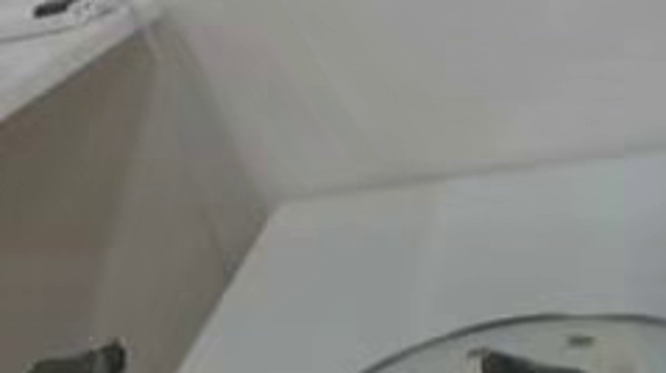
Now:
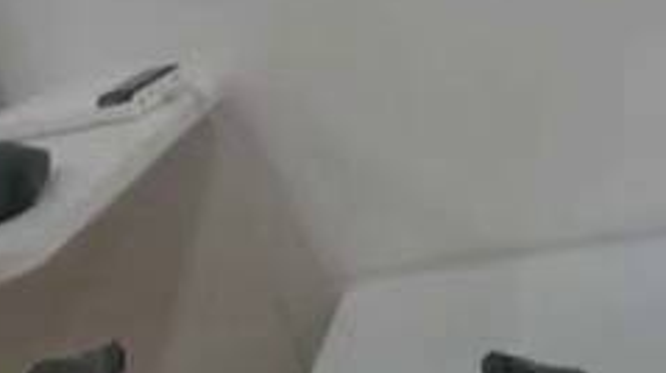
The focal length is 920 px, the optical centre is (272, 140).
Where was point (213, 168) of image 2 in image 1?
[150, 86]
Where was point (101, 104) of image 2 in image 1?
[37, 14]
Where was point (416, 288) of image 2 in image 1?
[340, 206]
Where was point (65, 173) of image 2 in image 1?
out of view
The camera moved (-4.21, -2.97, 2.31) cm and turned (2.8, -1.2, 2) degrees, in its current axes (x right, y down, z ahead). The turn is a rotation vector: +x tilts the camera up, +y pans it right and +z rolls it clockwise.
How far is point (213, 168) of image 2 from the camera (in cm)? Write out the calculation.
Match in image 1: (150, 86)
Lens distortion: small
With the camera's turn undone = (150, 86) rotated by (-2.8, 1.2, -2) degrees = (169, 135)
Shift in x = 169 - 213 = -44 px
Pixels from centre = 169 - 272 = -103 px
Depth = (focal length * move right - pixels from centre * move ahead) / shift = (920 * (-4.21) - (-103) * 2.31) / (-44) = (-3873.2 - (-237.93)) / (-44) = -3635.27 / (-44) = 82.6 cm
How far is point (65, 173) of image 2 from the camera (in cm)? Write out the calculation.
Match in image 1: out of view, so can't triangulate
Depth: about 60.1 cm
